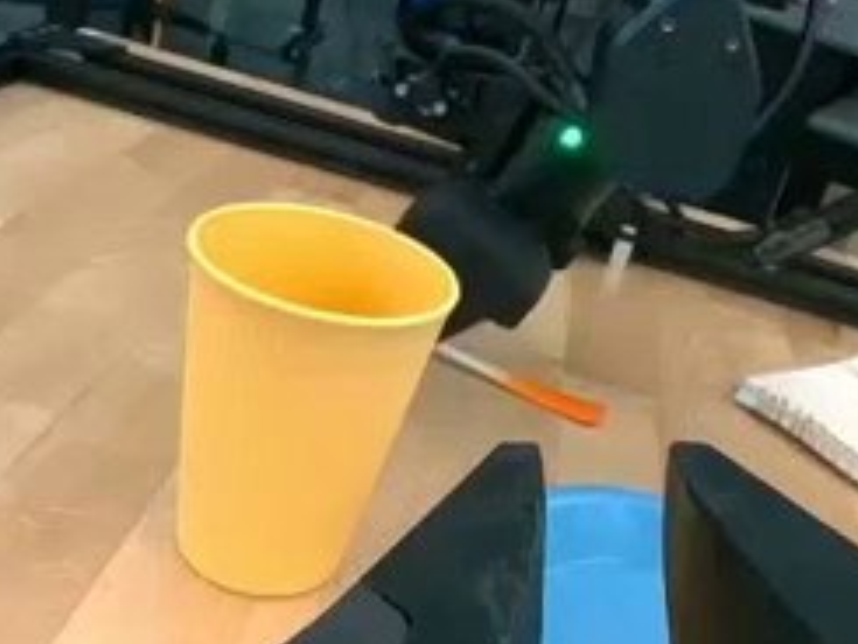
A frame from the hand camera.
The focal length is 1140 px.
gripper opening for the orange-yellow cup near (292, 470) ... 2.7 in
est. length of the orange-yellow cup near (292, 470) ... 5.0 in
